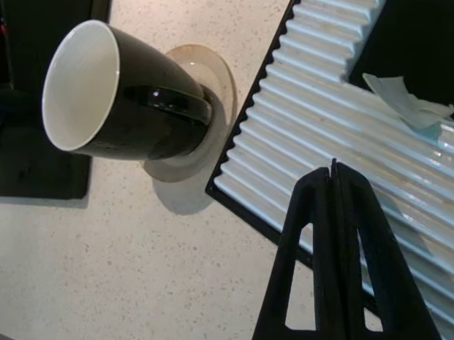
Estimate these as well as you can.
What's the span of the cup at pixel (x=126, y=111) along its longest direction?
120 millimeters

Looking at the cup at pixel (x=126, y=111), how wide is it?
83 millimeters

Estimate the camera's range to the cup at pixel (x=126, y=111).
303 millimeters

